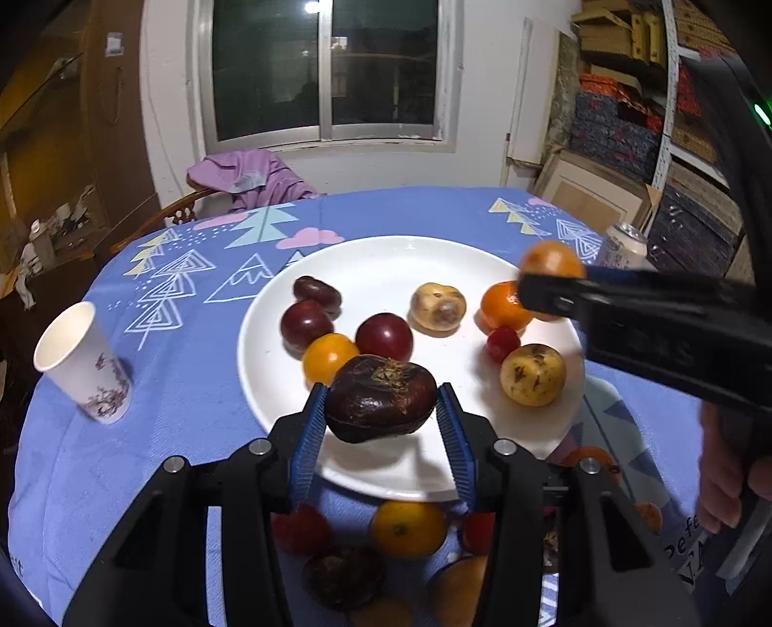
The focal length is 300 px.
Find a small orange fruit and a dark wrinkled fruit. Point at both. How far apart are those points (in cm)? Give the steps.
Small orange fruit: pixel (328, 357), depth ≈ 17.3 cm
Dark wrinkled fruit: pixel (380, 397), depth ≈ 10.3 cm
Gap across the image ≈ 3.2 cm
Depth gap = 17.3 - 10.3 = 7.0 cm
Straight-line distance = sqrt(gap across the image^2 + depth gap^2) = sqrt(3.2^2 + 7.0^2) = 7.7 cm
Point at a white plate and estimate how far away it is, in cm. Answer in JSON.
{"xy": [386, 260], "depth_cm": 29.7}
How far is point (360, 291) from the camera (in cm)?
27.6
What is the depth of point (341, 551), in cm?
10.6
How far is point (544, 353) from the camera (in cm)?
16.8
